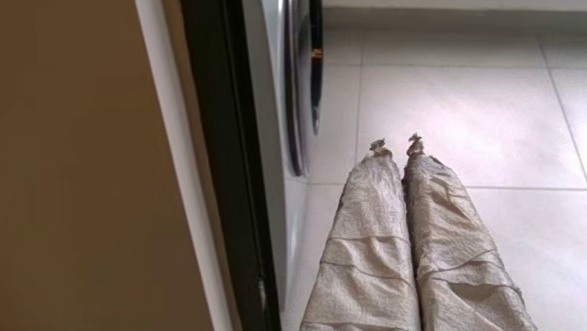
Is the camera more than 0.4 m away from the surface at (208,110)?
yes
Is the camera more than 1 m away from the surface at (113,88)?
no
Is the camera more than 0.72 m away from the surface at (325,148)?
yes
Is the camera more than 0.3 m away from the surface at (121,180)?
yes
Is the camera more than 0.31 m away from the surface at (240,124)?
yes
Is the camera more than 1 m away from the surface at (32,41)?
no
